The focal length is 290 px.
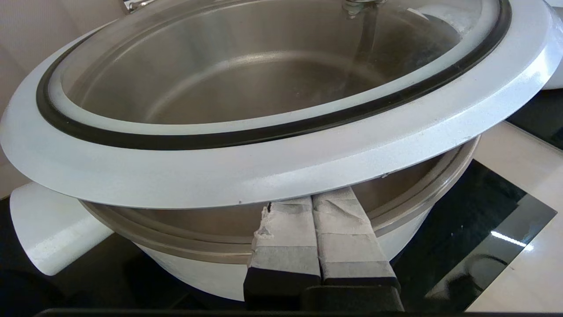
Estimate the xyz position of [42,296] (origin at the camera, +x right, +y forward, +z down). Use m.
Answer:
(-0.205, 0.242, 0.114)

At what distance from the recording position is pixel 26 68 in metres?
0.352

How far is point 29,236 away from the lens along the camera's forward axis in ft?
0.552

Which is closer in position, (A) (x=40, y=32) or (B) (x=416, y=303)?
(B) (x=416, y=303)

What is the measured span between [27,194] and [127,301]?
0.115 m

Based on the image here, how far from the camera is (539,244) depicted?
256 mm

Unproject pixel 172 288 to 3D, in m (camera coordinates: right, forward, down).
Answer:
(-0.093, 0.240, 0.107)

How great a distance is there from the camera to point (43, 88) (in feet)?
0.539

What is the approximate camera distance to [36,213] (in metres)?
0.174

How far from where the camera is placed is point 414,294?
0.234 meters

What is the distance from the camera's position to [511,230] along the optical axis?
265mm

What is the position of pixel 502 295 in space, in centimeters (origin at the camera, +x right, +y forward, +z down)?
(18.1, 23.1, 10.9)

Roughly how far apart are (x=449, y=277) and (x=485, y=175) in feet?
0.426

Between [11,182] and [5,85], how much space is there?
0.121 metres

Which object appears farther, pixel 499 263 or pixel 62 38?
pixel 62 38

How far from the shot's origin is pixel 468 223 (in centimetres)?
27.2

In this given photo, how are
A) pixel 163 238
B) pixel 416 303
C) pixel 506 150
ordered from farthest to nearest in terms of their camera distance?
pixel 506 150 > pixel 416 303 > pixel 163 238

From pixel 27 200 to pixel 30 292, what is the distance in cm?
12.3

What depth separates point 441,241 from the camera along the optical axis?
26.2cm

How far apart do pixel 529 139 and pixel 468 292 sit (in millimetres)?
217

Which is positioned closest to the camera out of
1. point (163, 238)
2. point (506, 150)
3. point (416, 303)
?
point (163, 238)

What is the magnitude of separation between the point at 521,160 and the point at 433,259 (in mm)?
173

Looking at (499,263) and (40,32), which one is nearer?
(499,263)
